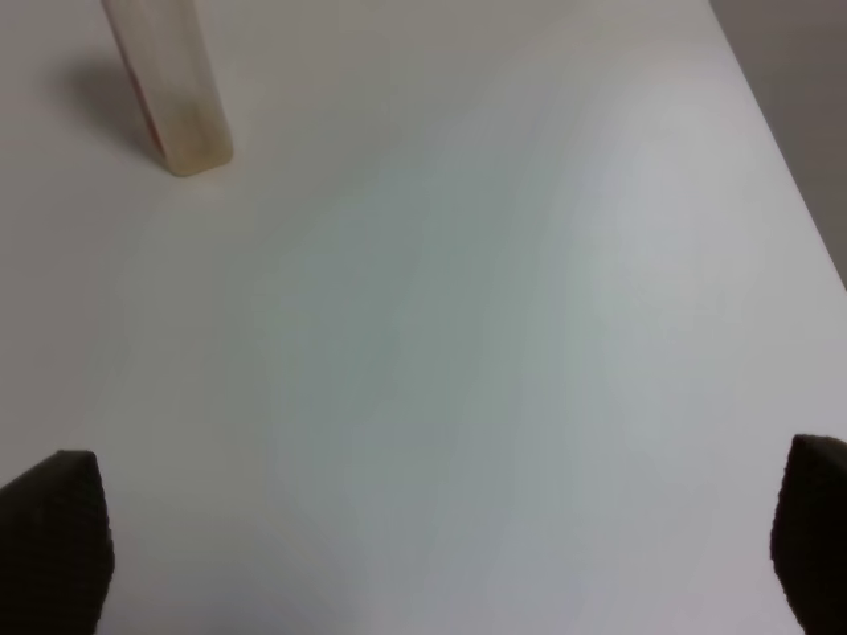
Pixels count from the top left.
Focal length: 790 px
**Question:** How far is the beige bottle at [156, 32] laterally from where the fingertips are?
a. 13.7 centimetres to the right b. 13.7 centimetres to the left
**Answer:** b

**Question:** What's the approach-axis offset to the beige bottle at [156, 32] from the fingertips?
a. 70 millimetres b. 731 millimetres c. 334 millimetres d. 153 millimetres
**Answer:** c

